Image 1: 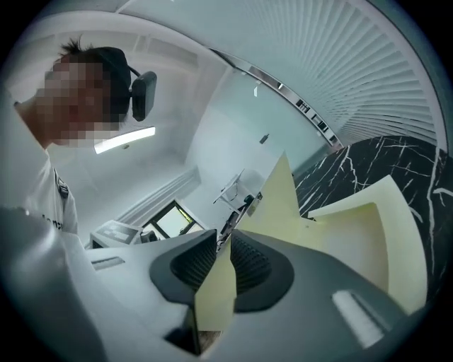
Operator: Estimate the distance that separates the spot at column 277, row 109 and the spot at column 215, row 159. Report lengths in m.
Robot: 1.83
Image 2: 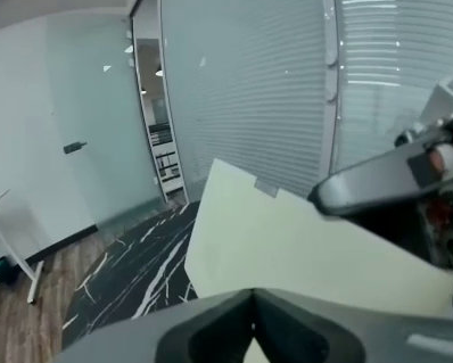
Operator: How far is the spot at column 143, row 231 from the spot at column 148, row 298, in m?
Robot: 0.28
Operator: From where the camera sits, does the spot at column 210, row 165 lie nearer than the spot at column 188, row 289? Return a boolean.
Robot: False
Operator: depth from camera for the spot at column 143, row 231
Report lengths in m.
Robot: 0.56
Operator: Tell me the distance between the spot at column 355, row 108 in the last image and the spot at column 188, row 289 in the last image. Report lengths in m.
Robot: 0.63
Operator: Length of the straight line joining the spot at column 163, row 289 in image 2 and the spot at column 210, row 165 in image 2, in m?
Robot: 0.78
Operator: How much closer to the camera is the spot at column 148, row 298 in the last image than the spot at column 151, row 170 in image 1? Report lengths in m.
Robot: 2.54
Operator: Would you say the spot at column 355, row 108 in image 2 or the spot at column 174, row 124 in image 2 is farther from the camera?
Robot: spot at column 174, row 124 in image 2
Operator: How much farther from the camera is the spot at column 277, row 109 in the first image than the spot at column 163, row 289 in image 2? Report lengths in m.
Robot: 1.24
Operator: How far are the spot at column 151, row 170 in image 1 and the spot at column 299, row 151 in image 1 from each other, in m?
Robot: 3.76
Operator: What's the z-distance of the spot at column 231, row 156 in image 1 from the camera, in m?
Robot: 2.51
